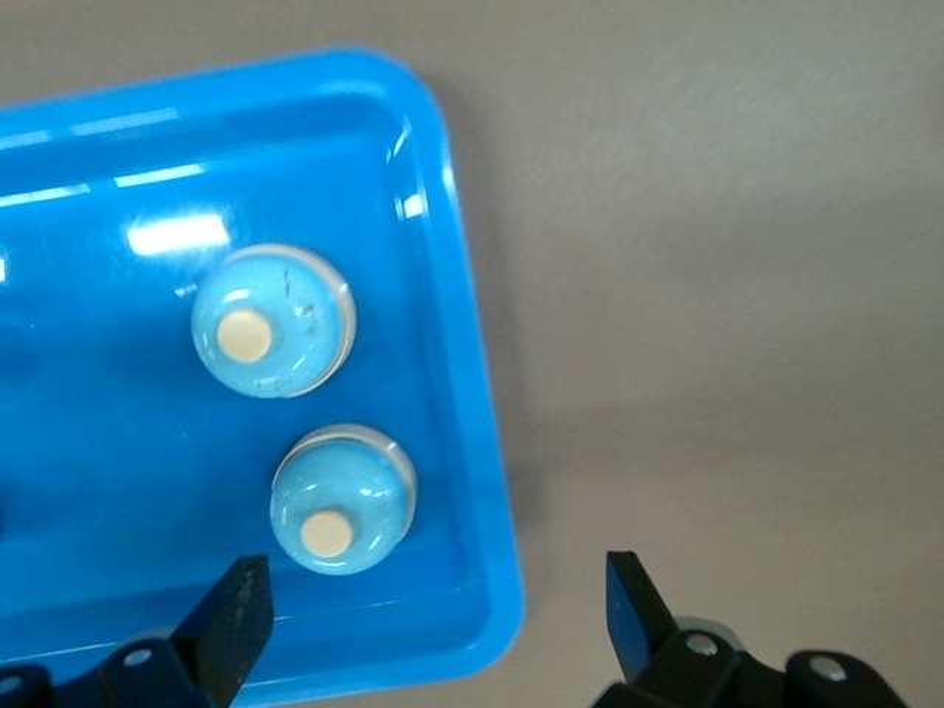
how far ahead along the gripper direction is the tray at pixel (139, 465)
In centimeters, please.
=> 10.4
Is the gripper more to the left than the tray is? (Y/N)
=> N.
